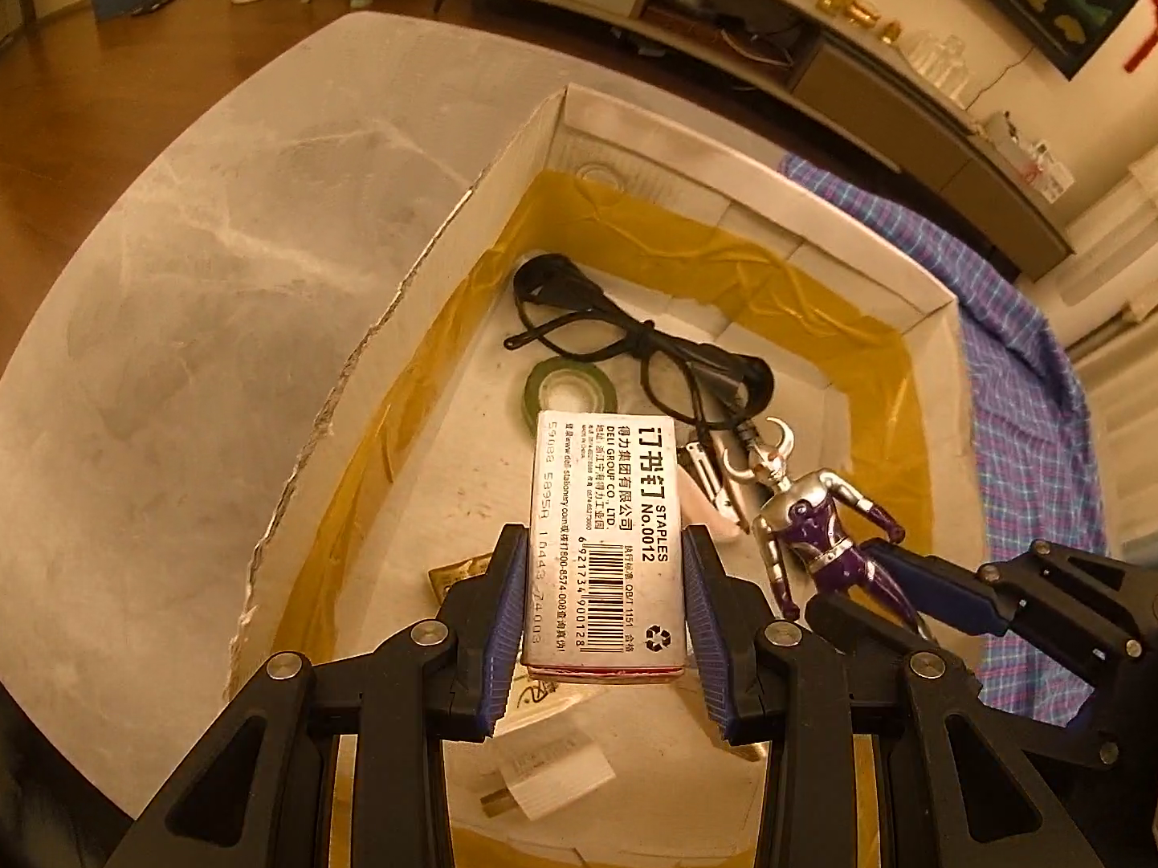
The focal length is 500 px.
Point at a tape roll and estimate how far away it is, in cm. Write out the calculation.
Location: (564, 385)
Edges: (523, 401), (608, 378)
Span in pixels = √((608 − 523)² + (401 − 378)²) = 88 px
True span ≈ 4.8 cm
Depth = focal length × true span / span in pixels = 500 × 4.8 / 88 = 27.3 cm
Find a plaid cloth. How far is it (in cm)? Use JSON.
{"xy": [1010, 374], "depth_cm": 42.7}
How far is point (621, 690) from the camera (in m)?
0.215
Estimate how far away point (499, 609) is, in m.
0.083
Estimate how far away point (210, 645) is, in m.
0.164
